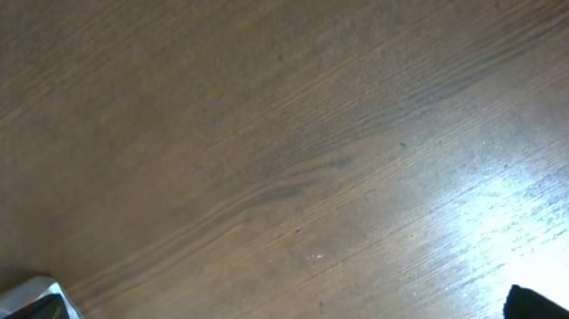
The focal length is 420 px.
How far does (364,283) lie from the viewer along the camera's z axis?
1.202 feet

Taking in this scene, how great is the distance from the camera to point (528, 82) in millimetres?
335

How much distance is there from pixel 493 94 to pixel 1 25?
1.290ft

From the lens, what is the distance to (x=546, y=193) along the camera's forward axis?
1.159 ft

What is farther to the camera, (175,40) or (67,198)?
(67,198)

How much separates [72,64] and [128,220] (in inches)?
5.31

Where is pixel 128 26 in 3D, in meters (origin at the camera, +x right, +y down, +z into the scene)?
(-0.122, -0.104, 0.323)

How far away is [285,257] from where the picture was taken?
361 millimetres

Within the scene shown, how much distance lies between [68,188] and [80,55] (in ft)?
0.363

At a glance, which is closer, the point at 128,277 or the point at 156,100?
the point at 156,100

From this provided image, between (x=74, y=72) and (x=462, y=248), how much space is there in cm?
35.5

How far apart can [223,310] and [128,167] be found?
151mm

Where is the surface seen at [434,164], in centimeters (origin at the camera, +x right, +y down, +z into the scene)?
(12.3, 0.4, 34.7)

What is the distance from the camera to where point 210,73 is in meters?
0.330

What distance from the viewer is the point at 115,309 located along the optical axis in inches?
14.47

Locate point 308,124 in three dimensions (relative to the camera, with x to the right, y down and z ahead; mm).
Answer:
(19, -28, 338)

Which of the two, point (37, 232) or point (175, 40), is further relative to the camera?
point (37, 232)

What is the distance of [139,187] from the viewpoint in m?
0.347

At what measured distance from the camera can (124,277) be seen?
1.187ft

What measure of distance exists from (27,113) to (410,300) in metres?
0.362

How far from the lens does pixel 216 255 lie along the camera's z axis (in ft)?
1.178
